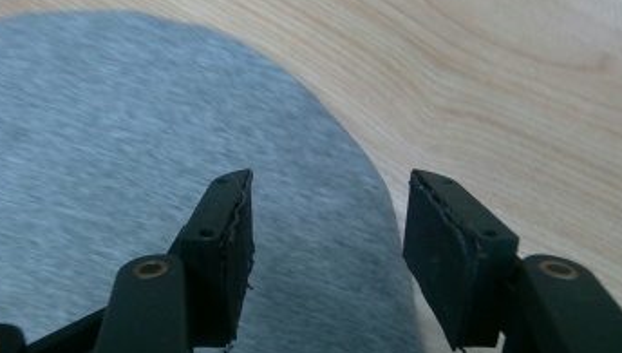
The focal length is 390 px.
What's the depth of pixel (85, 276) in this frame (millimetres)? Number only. 121
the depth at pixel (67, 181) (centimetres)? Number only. 12.7
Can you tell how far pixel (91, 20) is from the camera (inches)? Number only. 5.4
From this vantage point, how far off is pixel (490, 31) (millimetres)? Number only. 147
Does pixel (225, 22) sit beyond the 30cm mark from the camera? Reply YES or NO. NO.
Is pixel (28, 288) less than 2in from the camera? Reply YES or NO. NO.
